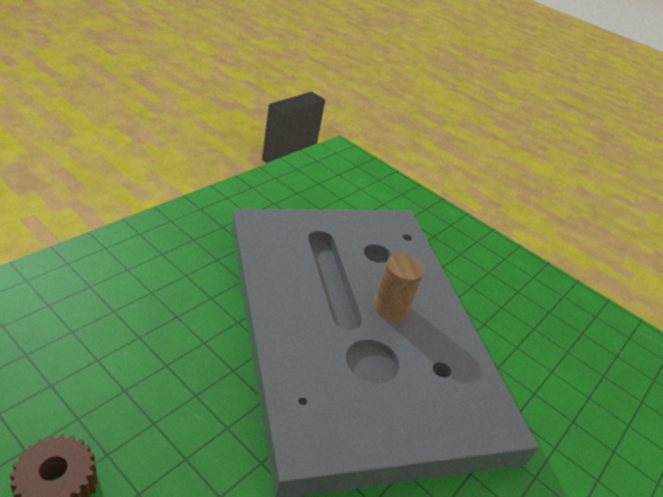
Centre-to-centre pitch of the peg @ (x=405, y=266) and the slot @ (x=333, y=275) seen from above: 0.041 metres
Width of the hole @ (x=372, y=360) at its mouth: 0.030 metres
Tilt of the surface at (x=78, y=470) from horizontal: 0°
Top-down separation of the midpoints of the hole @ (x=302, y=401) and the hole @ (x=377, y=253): 0.130 metres
